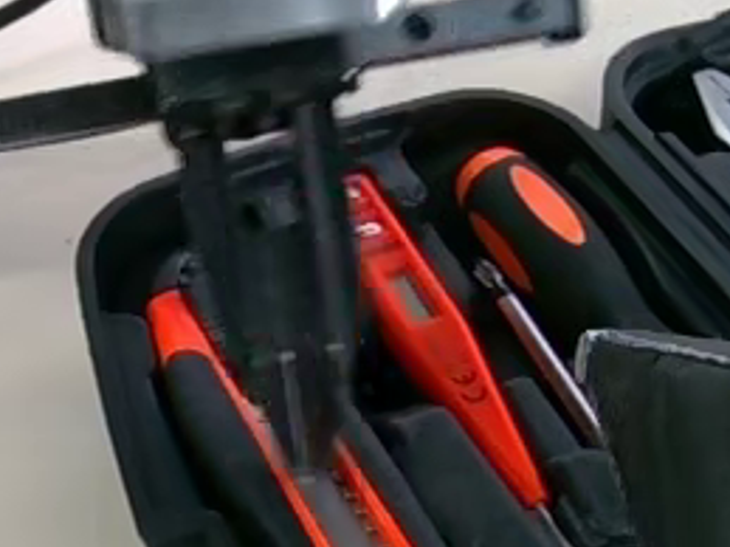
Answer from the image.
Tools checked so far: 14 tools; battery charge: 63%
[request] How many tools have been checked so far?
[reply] 14 tools
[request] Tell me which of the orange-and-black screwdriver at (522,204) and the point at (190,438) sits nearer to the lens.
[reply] The point at (190,438)
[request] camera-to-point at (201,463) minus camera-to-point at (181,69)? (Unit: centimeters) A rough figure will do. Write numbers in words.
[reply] Six centimetres
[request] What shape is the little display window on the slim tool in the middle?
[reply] Rectangular
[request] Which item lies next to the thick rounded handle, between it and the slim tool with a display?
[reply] A thin metal shaft lies between them.
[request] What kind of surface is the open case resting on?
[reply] A plain, pale surface
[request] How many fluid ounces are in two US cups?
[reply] 16 fluid ounces
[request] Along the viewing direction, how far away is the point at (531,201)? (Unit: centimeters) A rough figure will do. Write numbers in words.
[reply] Twenty-nine centimetres
